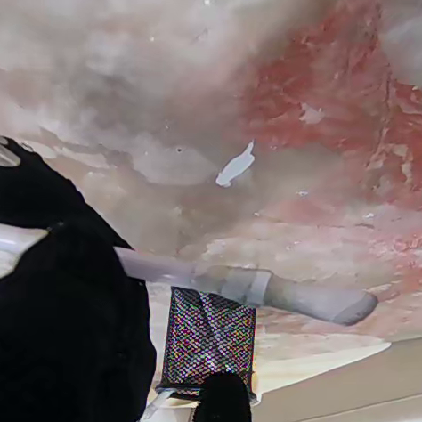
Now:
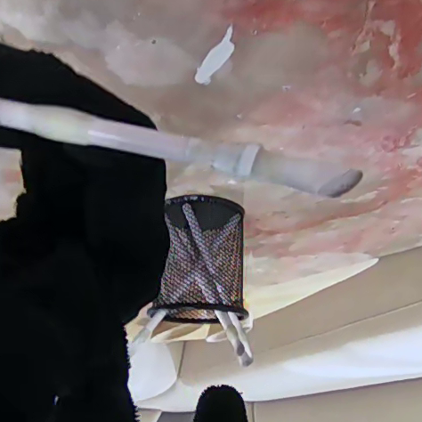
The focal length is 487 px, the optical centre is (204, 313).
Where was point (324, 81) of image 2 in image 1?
[339, 190]
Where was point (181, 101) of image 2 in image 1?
[201, 198]
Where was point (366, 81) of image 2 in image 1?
[379, 192]
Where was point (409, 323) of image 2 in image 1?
[419, 415]
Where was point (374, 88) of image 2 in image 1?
[387, 198]
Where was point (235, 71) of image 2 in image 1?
[254, 177]
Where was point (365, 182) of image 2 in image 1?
[378, 275]
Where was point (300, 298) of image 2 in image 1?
[310, 378]
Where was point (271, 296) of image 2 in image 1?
[282, 371]
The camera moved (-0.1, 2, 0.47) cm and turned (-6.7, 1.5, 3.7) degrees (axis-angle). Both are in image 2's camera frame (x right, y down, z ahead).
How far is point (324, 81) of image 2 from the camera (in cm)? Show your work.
Match in image 1: (339, 190)
Lens distortion: small
Without the rotation = (339, 190) rotated by (6.7, -1.5, -3.7) degrees = (320, 120)
Disparity in y = 120 - 81 = 39 px
Pixels from centre = 120 - 313 = -193 px
Depth = (focal length · move down - pixels from centre · move ahead) / disparity = (487 · 2 - (-193) · 0.47) / 39 = (974 - (-90.71)) / 39 = 1064.71 / 39 = 27.3 cm
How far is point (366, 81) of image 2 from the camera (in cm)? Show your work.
Match in image 1: (379, 192)
Lens distortion: small
Without the rotation = (379, 192) rotated by (6.7, -1.5, -3.7) degrees = (361, 120)
Disparity in y = 120 - 81 = 39 px
Pixels from centre = 120 - 313 = -193 px
Depth = (focal length · move down - pixels from centre · move ahead) / disparity = (487 · 2 - (-193) · 0.47) / 39 = (974 - (-90.71)) / 39 = 1064.71 / 39 = 27.3 cm
